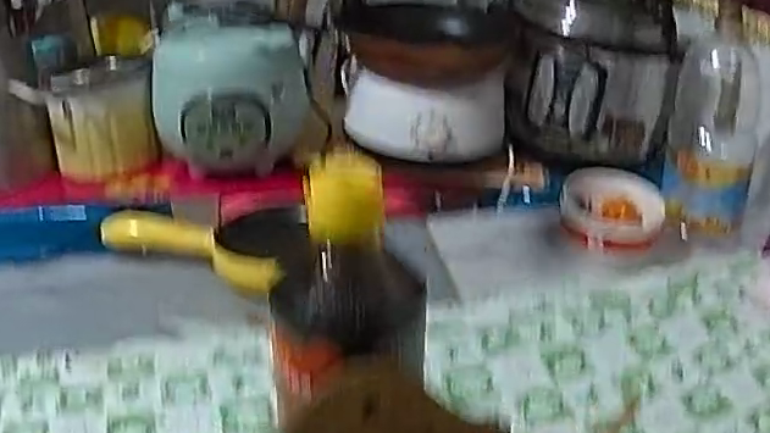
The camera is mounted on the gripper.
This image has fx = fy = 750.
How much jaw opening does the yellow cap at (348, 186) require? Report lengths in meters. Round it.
0.03 meters
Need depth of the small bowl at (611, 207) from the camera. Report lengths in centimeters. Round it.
81 centimeters
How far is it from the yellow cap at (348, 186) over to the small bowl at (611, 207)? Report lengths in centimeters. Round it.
57 centimeters
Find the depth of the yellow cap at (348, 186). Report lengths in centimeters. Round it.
32 centimeters
